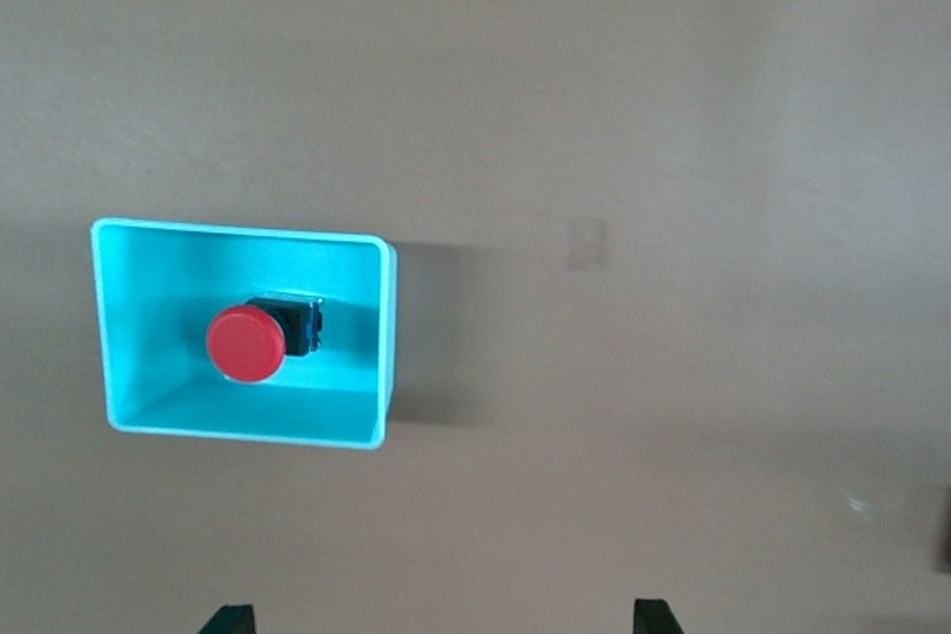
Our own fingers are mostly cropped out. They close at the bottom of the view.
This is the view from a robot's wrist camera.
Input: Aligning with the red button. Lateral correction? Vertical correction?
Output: Left: 11.0 cm, up: 6.5 cm
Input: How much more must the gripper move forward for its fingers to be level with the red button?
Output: Approx. 15.9 cm
